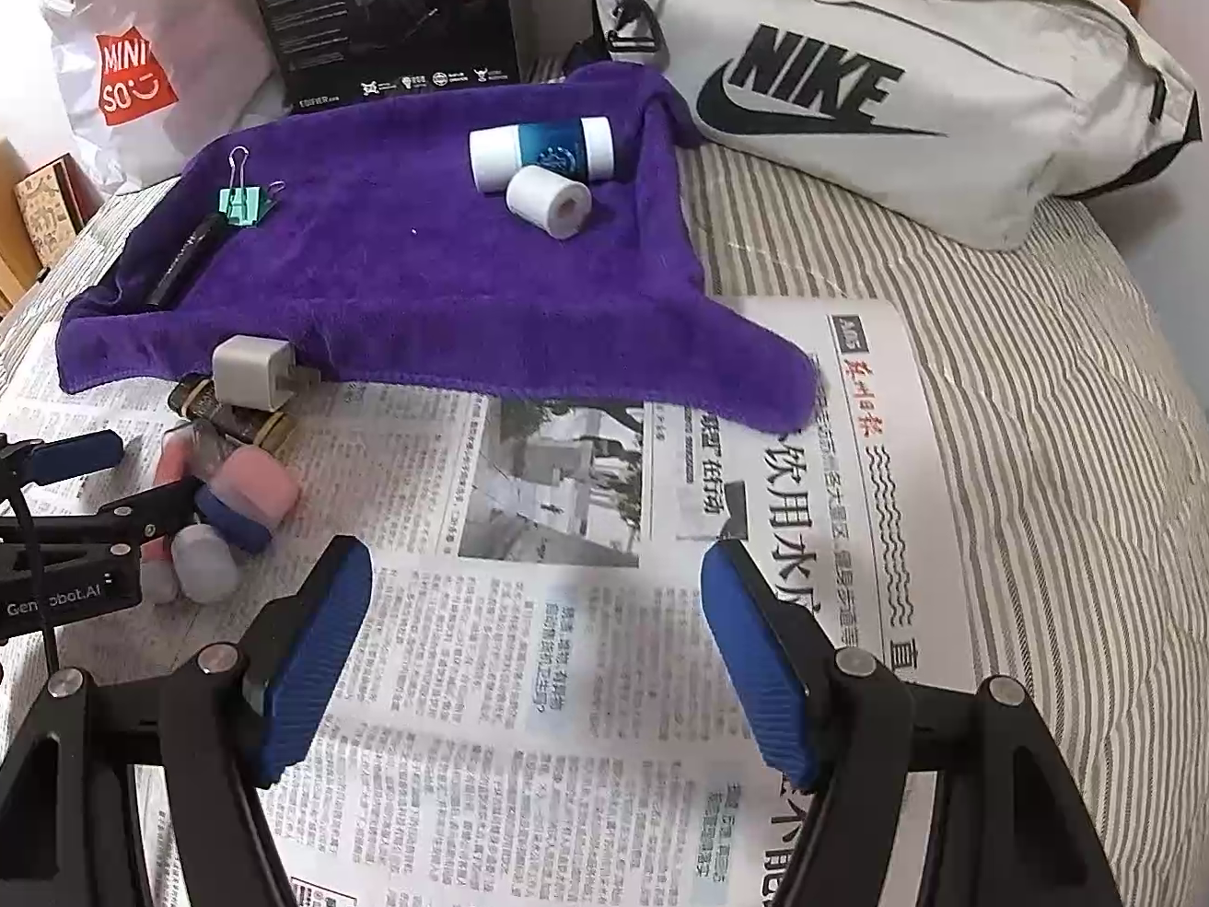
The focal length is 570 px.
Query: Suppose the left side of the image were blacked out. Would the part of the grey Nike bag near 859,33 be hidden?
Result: No
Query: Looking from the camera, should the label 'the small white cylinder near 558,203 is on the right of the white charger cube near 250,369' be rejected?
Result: No
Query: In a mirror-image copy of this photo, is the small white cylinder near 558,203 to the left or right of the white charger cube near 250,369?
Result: Left
